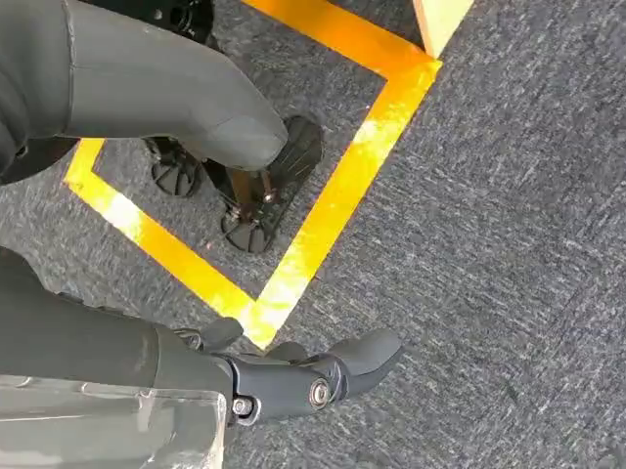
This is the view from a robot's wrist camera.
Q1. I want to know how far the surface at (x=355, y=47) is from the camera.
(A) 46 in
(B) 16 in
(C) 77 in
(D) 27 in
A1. D

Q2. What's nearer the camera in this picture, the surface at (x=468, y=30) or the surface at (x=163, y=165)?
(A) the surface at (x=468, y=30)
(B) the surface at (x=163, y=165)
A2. A

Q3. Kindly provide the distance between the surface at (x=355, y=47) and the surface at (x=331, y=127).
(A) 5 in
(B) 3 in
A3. A

